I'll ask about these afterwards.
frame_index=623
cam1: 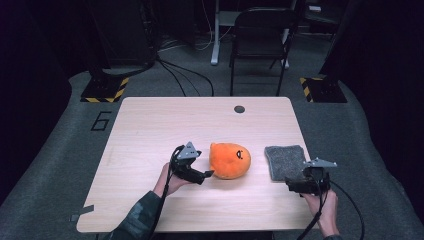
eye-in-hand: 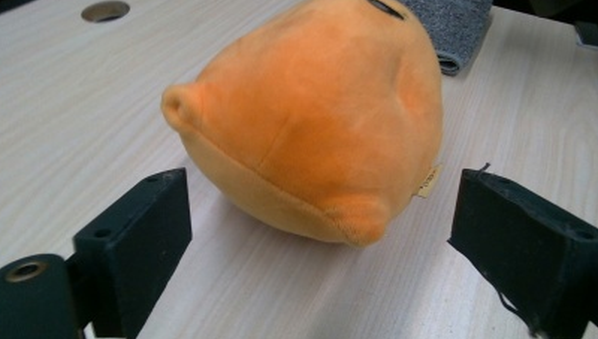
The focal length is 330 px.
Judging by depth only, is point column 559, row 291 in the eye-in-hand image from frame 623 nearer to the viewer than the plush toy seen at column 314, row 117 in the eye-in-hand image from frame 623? yes
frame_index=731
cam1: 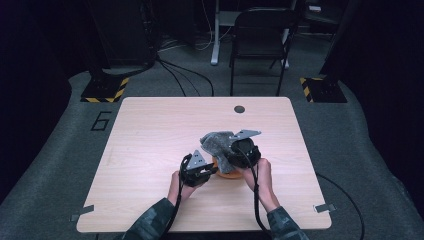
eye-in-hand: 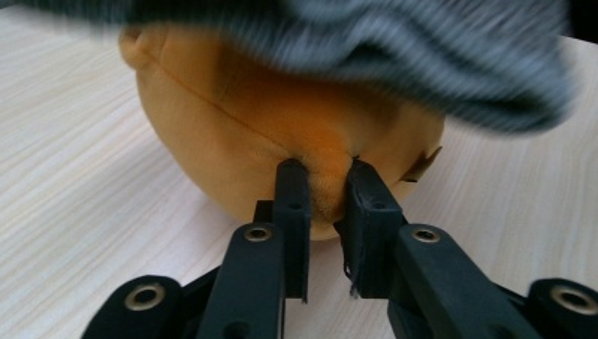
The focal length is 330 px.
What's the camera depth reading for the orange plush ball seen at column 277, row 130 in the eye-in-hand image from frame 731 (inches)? 3.9 inches
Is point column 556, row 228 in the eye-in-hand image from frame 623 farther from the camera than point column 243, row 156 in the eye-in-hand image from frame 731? no
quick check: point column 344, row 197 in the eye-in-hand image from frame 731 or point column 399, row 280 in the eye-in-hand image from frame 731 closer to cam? point column 399, row 280 in the eye-in-hand image from frame 731
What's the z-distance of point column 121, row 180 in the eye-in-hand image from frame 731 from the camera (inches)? 7.6 inches
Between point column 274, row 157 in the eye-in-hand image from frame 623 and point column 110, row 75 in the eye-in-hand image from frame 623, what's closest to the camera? point column 274, row 157 in the eye-in-hand image from frame 623
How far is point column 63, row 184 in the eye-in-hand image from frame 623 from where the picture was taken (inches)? 8.2 inches
